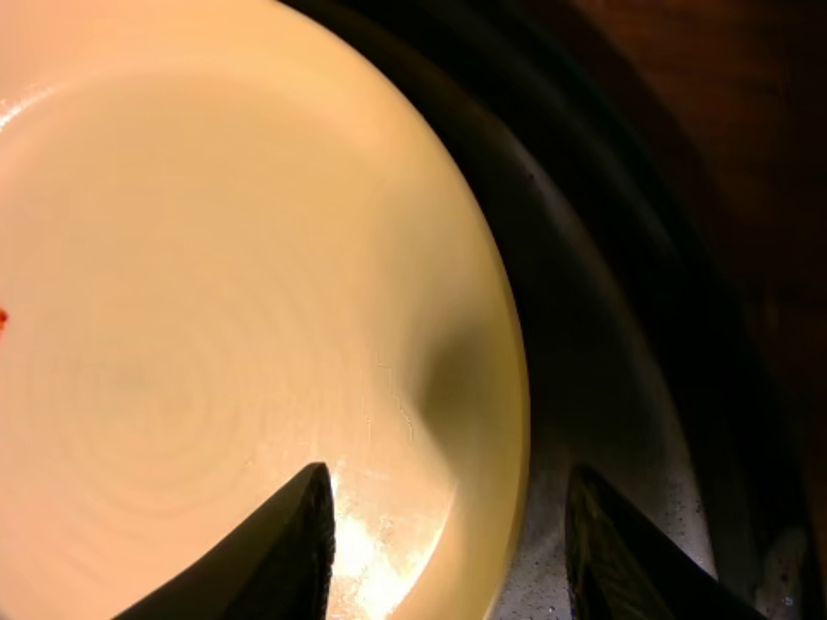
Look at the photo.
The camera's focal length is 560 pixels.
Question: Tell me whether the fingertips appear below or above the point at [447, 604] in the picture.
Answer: The fingertips appear above the point at [447, 604] in the picture.

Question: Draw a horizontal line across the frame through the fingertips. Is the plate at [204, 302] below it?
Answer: No.

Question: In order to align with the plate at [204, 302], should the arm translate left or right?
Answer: To reach the plate at [204, 302], the hand has to go left.

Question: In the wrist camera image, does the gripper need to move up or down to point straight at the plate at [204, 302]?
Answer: Seen from the hand camera, aiming at the plate at [204, 302] calls for a shift up.

